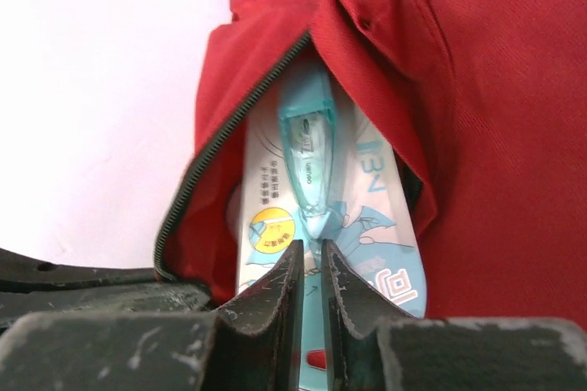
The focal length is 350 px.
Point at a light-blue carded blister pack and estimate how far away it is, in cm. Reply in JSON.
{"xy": [321, 186], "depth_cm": 15.0}
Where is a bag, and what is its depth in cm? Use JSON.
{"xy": [511, 91], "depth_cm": 12.1}
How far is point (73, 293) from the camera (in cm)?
16.9
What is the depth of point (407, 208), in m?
0.146
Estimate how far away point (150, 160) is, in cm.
56.0
